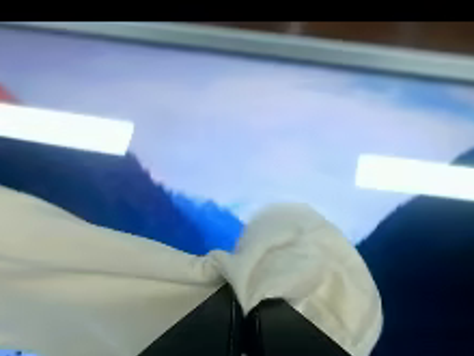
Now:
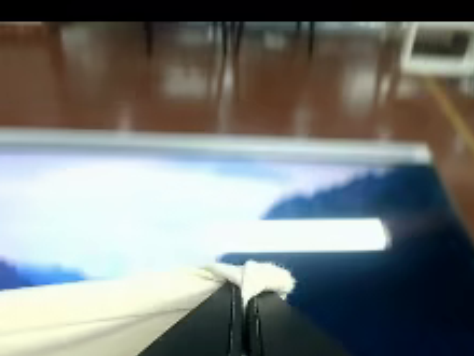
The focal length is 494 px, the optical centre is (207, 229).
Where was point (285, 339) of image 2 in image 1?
on the gripper
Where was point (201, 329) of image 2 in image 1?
on the gripper
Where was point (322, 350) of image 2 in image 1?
on the gripper
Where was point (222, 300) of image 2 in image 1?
on the gripper
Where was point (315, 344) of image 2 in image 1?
on the gripper
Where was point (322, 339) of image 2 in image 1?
on the gripper
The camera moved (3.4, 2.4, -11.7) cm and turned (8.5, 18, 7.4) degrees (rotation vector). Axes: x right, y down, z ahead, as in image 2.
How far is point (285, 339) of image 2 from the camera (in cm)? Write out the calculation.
Same point in image 1: it moves with the camera, so can't triangulate
Depth ≈ 12.5 cm
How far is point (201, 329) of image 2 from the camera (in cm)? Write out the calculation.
Same point in image 1: it moves with the camera, so can't triangulate
Depth ≈ 13.0 cm
